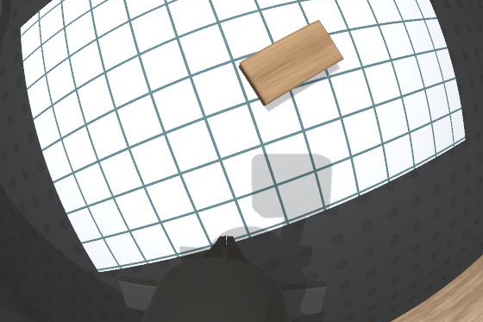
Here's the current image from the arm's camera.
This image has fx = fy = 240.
Question: Does the block appear on the right-hand side relative to the gripper? Return a boolean.
Answer: True

Question: Align with point [343, 140]: left or right?
Answer: Right

Question: For the fingers to point straight at point [422, 6], how much horizontal and vertical travel is needed? A rough figure will do.
Answer: Right 8 inches; up 9 inches

Question: Vertically, in the tool's frame, how far is it from the tool tip's line to the block? A rough figure will do.
Answer: Up 5 inches

Question: Suppose you drive the end effector forward by 2 inches. Would you still come up short of point [343, 140]? Return a boolean.
Answer: False

